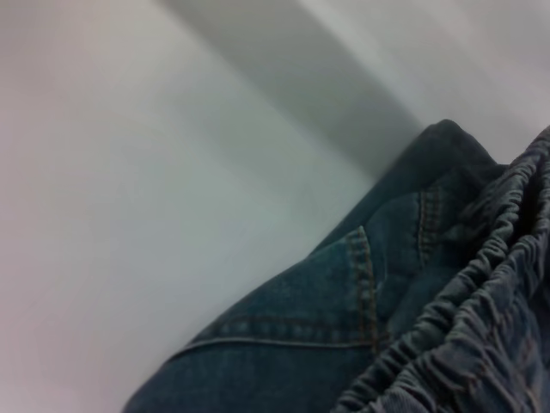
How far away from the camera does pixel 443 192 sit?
0.273 m

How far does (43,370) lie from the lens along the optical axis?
0.651ft

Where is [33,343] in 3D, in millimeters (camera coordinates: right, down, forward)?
(-93, 52, 199)

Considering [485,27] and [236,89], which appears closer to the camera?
[236,89]

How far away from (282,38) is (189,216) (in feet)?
0.387

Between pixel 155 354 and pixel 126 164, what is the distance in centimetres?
8.3

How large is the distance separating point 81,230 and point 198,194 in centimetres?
5.4

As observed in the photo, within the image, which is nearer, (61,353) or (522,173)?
(61,353)

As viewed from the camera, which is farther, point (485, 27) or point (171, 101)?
point (485, 27)

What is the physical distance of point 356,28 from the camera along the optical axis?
0.316 meters

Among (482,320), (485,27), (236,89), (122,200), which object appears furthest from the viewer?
(485,27)

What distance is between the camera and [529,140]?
14.23 inches

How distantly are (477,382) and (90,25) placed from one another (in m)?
0.220

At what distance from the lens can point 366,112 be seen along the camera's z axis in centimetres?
30.3

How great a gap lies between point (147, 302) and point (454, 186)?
166 millimetres

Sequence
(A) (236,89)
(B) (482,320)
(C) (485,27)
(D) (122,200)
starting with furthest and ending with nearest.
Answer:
(C) (485,27) → (A) (236,89) → (D) (122,200) → (B) (482,320)

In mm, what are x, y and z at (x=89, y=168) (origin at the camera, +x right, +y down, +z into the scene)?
(-81, -17, 224)

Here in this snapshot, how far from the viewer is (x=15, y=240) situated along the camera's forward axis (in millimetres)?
205

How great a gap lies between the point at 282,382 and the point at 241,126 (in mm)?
126

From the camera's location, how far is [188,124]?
25.0 cm

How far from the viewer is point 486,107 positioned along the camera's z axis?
35.0 cm

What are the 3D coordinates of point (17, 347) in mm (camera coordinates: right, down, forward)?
(-98, 52, 197)

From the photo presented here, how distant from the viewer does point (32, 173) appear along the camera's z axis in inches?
8.42
